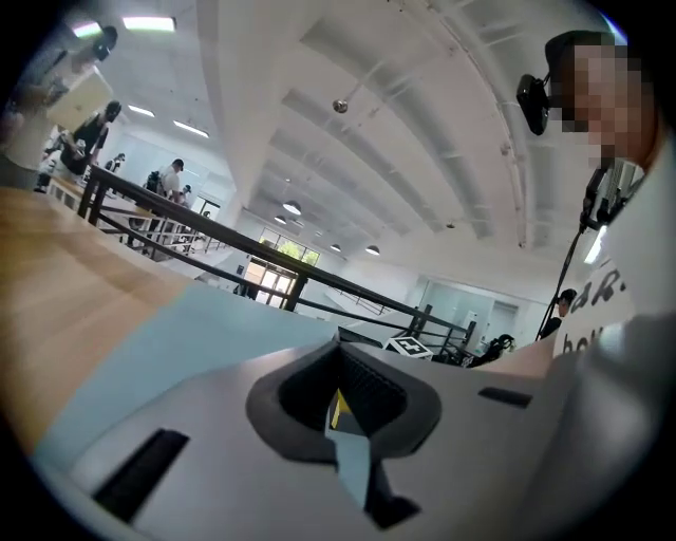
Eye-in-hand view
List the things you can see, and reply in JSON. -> ["gripper", "dark railings", "people", "white ceiling with beams", "hanging lamps", "ceiling lights", "wood-coloured and pale blue surface", "glass doors or windows", "black and white patterned marker"]
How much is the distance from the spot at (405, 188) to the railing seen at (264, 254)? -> around 4.33 metres
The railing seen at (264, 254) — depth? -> around 0.89 metres
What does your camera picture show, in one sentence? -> It shows a tilted fisheye view past a grey and black gripper into a spacious white room with dark railings and several people.
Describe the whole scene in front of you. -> I'm in a large, bright room with a white beamed ceiling, hanging lamps and dark metal railings. My gripper is in the foreground over a surface that is partly wood-coloured and partly pale blue. Several people are standing at the left, and a person in a white shirt with a blurred face is close by on the right.
